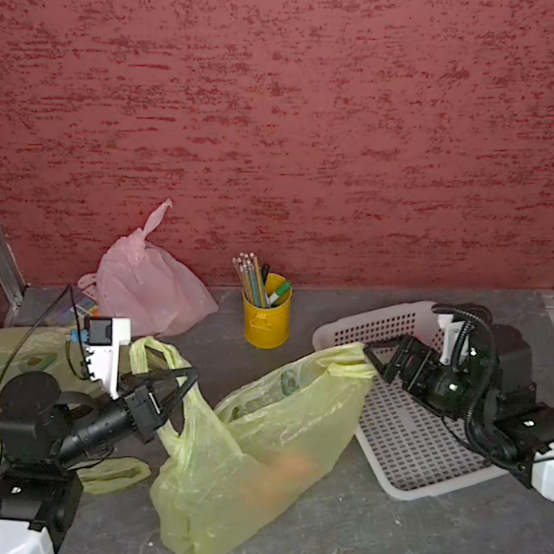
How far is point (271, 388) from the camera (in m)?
0.797
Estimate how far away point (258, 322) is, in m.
1.072
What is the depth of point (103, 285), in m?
1.021
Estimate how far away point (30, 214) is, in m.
1.114
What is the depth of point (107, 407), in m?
0.638
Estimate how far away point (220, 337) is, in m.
1.159
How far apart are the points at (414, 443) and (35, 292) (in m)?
0.847
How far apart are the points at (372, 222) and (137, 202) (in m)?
0.452
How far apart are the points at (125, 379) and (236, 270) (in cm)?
42.7
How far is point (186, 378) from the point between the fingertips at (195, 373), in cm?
1.4
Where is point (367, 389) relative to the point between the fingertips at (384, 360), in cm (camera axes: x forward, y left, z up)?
2.5, 2.0, -4.3
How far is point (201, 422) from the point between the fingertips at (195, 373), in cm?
6.2
